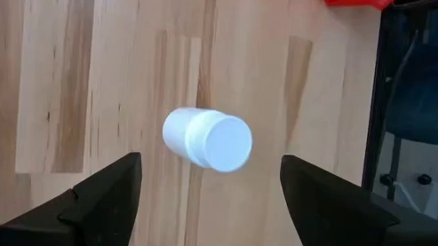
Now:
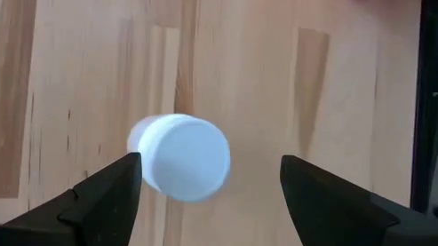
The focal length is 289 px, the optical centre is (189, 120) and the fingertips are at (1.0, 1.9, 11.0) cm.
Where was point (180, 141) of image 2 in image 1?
[221, 132]
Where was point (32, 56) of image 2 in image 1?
[90, 61]
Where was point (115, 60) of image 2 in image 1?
[153, 64]
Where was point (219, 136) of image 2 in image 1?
[246, 129]
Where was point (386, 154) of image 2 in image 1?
[349, 134]
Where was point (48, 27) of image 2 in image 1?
[102, 38]
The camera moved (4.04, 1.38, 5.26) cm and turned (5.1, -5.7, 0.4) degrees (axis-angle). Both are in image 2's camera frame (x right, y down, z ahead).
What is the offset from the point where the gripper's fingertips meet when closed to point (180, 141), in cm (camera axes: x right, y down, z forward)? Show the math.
In image 1: (221, 132)
Lens distortion: small
Corrected for the turn = (221, 132) rotated by (-5.1, 5.7, -0.4) degrees = (251, 158)
Parallax in x = 251 - 180 = 71 px
Pixels from centre = 251 - 189 = 62 px
Depth = (focal length * move right - pixels from centre * move ahead) / parallax = (289 * 4.04 - 62 * 5.26) / 71 = (1167.56 - 326.12) / 71 = 841.44 / 71 = 11.9 cm
Right of the camera = (x - centre x) * depth / focal length = (180 - 189) * 11.9 / 289 = -0.4 cm
Down from the camera = (y - centre y) * depth / focal length = (141 - 120) * 11.9 / 289 = 0.9 cm
Offset = (right, down, depth) - fingertips = (-0.4, 0.9, 11.9) - (1.0, 1.9, 11.0) = (-1.4, -1.0, 0.9) cm
Between the fingers? maybe
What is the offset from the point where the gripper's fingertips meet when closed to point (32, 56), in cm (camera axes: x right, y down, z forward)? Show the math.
In image 1: (90, 61)
Lens distortion: small
Corrected for the turn = (90, 61) rotated by (-5.1, 5.7, -0.4) degrees = (122, 89)
Parallax in x = 122 - 32 = 90 px
Pixels from centre = 122 - 189 = -67 px
Depth = (focal length * move right - pixels from centre * move ahead) / parallax = (289 * 4.04 - (-67) * 5.26) / 90 = (1167.56 - (-352.42)) / 90 = 1519.98 / 90 = 16.9 cm
Right of the camera = (x - centre x) * depth / focal length = (32 - 189) * 16.9 / 289 = -9.2 cm
Down from the camera = (y - centre y) * depth / focal length = (56 - 120) * 16.9 / 289 = -3.7 cm
Offset = (right, down, depth) - fingertips = (-9.2, -3.7, 16.9) - (1.0, 1.9, 11.0) = (-10.2, -5.6, 5.9) cm
Between the fingers? no
